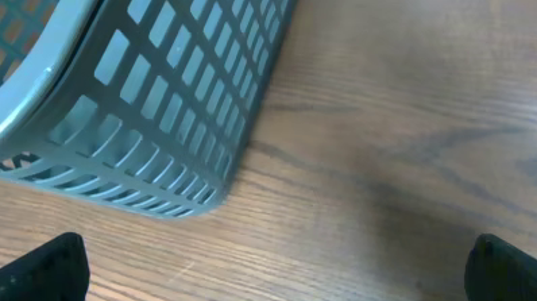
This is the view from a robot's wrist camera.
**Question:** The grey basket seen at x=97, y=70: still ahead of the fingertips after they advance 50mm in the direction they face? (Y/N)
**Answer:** Y

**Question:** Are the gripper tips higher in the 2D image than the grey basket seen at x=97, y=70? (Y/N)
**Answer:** N

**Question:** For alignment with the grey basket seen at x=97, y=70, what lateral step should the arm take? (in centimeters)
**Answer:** left: 7.9

